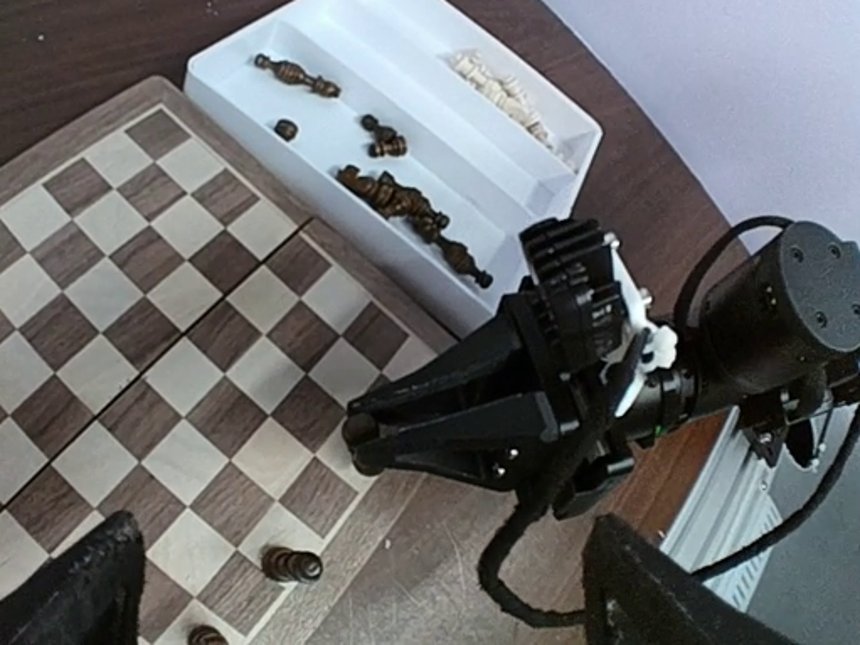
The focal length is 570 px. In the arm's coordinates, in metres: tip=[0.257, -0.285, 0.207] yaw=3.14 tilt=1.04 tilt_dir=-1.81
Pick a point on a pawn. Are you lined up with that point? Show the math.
Pawn: pixel (283, 565)
Where the gripper would land, going straight down: (224, 563)
Offset right in the picture ≈ 0.021 m
Offset up in the picture ≈ 0.001 m
Picture right, in the arm's axes = (cos(yaw), sin(yaw)) = (cos(3.14), sin(3.14)) = (-1.000, 0.002)
Picture up, in the arm's axes = (-sin(yaw), cos(yaw)) = (-0.002, -1.000)
Move = offset right × picture right + offset up × picture up = 0.021 × (-1.000, 0.002) + 0.001 × (-0.002, -1.000) = (-0.021, -0.001) m
New position = tip + move = (0.257, -0.285) + (-0.021, -0.001) = (0.236, -0.286) m
Length of the move = √((-0.021)² + (-0.001)²) = 0.021 m
Lined up (within 0.02 m)? 0.021 ≥ 0.02, so no
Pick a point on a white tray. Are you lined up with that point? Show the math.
White tray: pixel (369, 31)
Where the gripper would land, going straight down: (224, 563)
Offset right in the picture ≈ 0.068 m
Offset up in the picture ≈ 0.410 m
Picture right, in the arm's axes = (cos(yaw), sin(yaw)) = (cos(3.14), sin(3.14)) = (-1.000, 0.002)
Picture up, in the arm's axes = (-sin(yaw), cos(yaw)) = (-0.002, -1.000)
Move = offset right × picture right + offset up × picture up = 0.068 × (-1.000, 0.002) + 0.410 × (-0.002, -1.000) = (-0.069, -0.410) m
New position = tip + move = (0.257, -0.285) + (-0.069, -0.410) = (0.188, -0.695) m
Length of the move = √((-0.069)² + (-0.410)²) = 0.416 m
Lined up (within 0.02 m)? 0.416 ≥ 0.02, so no
